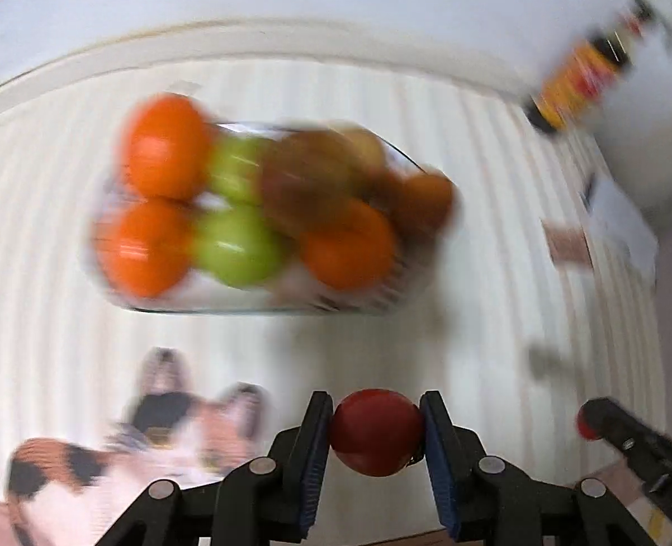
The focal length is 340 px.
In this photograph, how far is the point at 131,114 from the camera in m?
0.309

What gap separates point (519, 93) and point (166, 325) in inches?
21.17

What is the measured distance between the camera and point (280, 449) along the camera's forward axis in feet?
0.267

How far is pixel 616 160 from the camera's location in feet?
1.366

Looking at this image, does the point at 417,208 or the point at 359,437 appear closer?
the point at 359,437

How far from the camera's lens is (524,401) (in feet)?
0.916

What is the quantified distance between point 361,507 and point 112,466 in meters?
0.209

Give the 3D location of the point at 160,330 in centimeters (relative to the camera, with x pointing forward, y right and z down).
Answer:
(24.6, -14.2, 4.2)

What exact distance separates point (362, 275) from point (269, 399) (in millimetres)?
117

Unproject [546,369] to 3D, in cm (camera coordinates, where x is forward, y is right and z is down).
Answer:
(29.5, 21.7, 9.6)

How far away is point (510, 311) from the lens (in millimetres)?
308

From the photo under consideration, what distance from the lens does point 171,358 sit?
0.241 meters

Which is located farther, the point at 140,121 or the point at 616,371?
the point at 616,371

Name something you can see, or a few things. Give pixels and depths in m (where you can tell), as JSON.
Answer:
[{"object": "red tomato", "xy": [375, 432], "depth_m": 0.093}, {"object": "glass fruit dish", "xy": [315, 299]}]

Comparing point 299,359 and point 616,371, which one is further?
point 616,371

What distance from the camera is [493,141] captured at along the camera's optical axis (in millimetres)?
388

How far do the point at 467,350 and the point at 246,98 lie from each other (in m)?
0.348

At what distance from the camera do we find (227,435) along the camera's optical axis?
229mm
